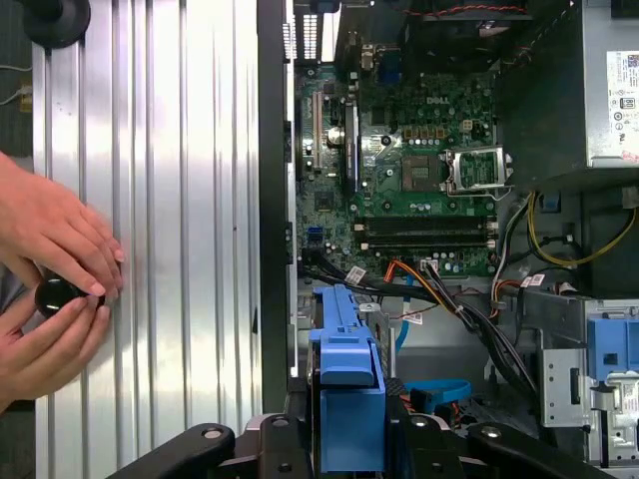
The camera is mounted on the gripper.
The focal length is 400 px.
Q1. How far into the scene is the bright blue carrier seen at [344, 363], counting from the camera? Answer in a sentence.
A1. The bright blue carrier seen at [344, 363] appears at a camera distance of 131 millimetres.

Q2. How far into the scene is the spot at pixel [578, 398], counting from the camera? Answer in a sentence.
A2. The spot at pixel [578, 398] appears at a camera distance of 304 millimetres.

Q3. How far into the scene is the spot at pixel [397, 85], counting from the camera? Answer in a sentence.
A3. The spot at pixel [397, 85] appears at a camera distance of 452 millimetres.

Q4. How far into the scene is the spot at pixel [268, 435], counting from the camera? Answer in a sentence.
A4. The spot at pixel [268, 435] appears at a camera distance of 104 millimetres.

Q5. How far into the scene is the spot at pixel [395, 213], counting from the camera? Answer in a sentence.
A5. The spot at pixel [395, 213] appears at a camera distance of 449 millimetres.

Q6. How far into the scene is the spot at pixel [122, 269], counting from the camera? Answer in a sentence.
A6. The spot at pixel [122, 269] appears at a camera distance of 462 millimetres.

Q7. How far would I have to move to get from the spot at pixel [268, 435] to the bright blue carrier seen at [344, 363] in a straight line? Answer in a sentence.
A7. From the spot at pixel [268, 435] to the bright blue carrier seen at [344, 363] it is 37 millimetres.

